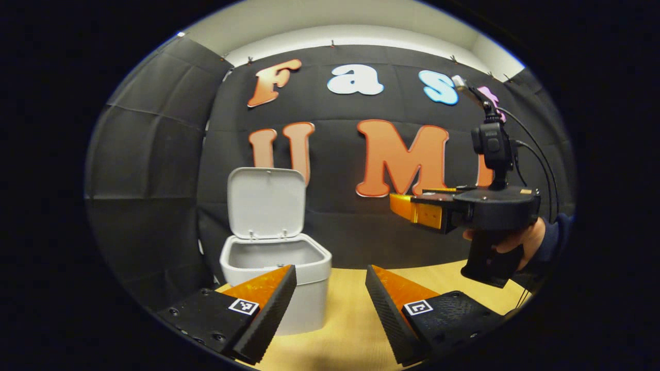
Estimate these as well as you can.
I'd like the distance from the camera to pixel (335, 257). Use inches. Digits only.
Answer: 26.0
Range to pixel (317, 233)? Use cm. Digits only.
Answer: 65.7
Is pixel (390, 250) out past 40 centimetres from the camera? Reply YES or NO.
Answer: YES.
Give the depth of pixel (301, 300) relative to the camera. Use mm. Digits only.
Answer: 284
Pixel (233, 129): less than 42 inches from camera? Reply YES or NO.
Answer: YES.
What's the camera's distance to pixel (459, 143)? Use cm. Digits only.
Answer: 50.9
